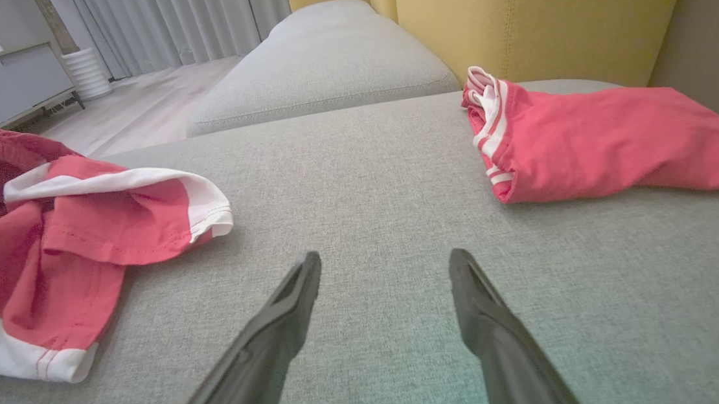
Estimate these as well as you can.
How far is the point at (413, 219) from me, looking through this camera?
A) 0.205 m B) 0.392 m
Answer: A
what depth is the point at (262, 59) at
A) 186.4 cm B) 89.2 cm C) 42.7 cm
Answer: B
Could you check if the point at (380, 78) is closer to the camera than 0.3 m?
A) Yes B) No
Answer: B
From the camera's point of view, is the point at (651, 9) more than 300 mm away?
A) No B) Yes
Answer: B
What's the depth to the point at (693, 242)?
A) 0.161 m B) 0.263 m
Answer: A
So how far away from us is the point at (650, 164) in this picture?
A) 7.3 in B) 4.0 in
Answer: A
